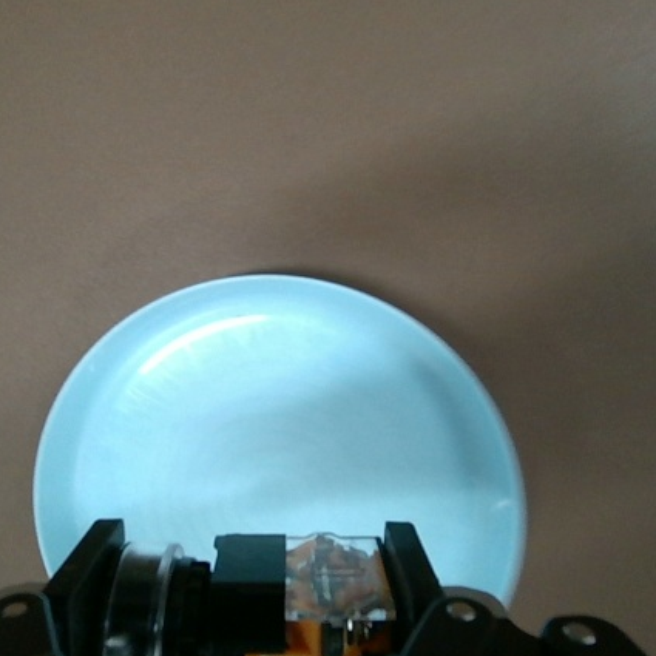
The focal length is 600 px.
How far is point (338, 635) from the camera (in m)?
0.121
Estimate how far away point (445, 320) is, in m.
0.230
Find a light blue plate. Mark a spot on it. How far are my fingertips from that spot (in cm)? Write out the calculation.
Where the fingertips would meet: at (252, 566), depth ≈ 16.4 cm
Light blue plate: at (252, 403), depth ≈ 23.2 cm
Forward = object depth - fingertip depth = 23.2 - 16.4 = 6.8 cm
Right of the fingertips ≈ -0.4 cm
Down from the fingertips ≈ -3.8 cm
Total distance = √(forward² + right² + down²) = √(6.8² + (-0.4)² + (-3.8)²) = 7.8 cm
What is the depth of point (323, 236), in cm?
22.9
